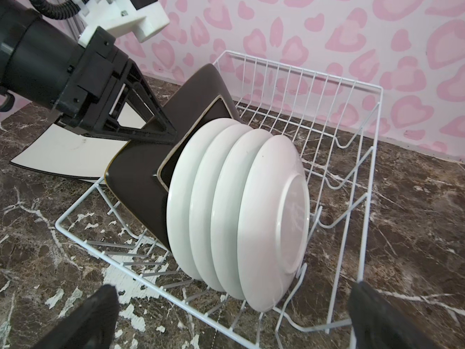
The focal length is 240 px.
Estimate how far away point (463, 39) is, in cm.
39.1
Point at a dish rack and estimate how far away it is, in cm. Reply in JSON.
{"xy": [318, 108], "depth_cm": 56.6}
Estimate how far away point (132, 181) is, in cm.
21.6
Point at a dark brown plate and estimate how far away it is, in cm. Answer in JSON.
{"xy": [139, 174], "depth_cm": 22.0}
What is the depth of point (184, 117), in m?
0.26
